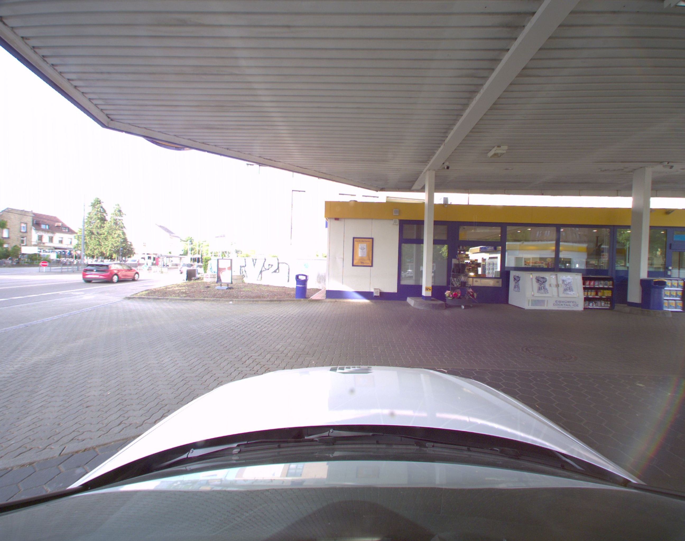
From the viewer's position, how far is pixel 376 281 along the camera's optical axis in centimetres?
935

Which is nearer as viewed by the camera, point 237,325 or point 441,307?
point 237,325

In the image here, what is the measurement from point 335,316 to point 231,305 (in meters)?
4.33

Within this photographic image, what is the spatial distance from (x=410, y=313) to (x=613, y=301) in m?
7.60

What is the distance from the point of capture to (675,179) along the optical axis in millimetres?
9150

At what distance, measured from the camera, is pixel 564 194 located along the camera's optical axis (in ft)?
34.7

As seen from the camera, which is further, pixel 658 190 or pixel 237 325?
pixel 658 190

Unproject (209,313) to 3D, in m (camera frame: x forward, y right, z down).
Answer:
(7.81, -4.21, 1.35)

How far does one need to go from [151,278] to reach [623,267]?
3337 centimetres

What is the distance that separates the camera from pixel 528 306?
8.27 meters

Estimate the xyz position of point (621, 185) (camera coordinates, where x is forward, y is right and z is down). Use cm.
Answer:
(996, 1067, -320)

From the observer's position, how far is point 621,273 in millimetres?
9092

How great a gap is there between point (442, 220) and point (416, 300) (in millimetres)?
3086

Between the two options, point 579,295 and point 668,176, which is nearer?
point 579,295

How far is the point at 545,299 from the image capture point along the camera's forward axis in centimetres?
825

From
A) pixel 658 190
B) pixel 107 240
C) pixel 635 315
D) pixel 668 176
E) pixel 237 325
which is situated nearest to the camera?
pixel 237 325

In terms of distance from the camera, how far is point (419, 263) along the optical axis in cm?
939

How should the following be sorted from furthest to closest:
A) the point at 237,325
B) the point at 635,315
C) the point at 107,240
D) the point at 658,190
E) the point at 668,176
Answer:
the point at 107,240 > the point at 658,190 > the point at 668,176 > the point at 635,315 > the point at 237,325

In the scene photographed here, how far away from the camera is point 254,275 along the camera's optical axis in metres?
18.0

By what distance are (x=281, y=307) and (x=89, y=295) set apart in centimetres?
1145

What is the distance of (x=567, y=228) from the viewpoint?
9.74 metres

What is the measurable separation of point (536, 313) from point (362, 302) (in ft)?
17.2

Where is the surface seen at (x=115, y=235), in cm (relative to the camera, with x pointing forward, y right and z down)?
(6302, -5696, -815)
